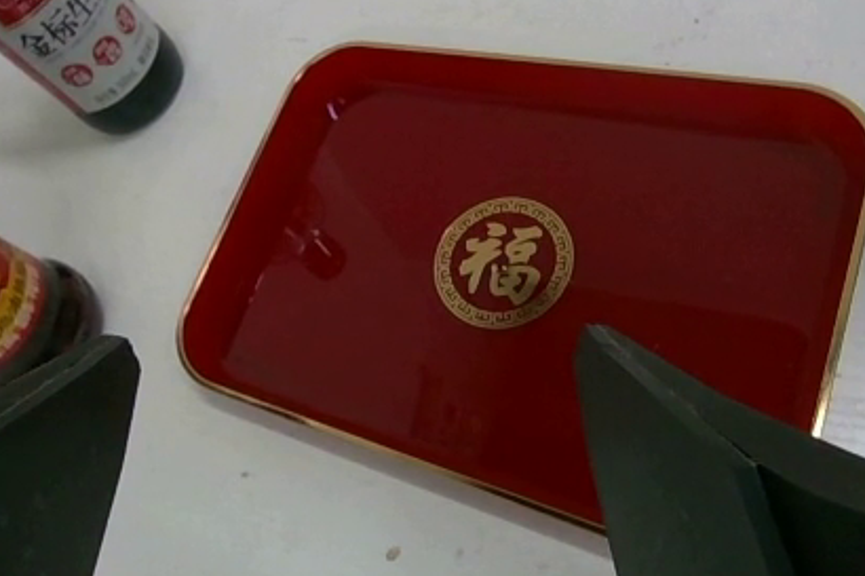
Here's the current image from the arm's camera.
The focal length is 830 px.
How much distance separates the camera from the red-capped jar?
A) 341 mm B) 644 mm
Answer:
A)
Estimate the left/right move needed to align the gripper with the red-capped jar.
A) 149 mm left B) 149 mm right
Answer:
A)
